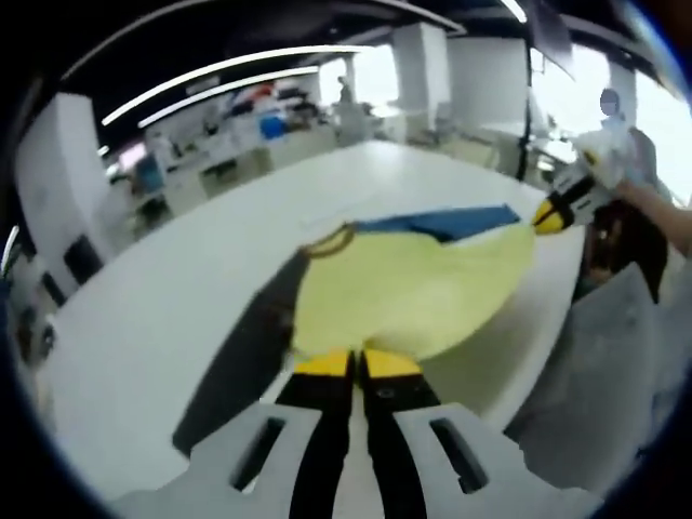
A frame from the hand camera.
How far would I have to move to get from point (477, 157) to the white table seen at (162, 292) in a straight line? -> 400 centimeters
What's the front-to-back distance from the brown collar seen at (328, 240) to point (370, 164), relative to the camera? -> 40 centimeters
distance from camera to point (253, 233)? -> 59 centimeters
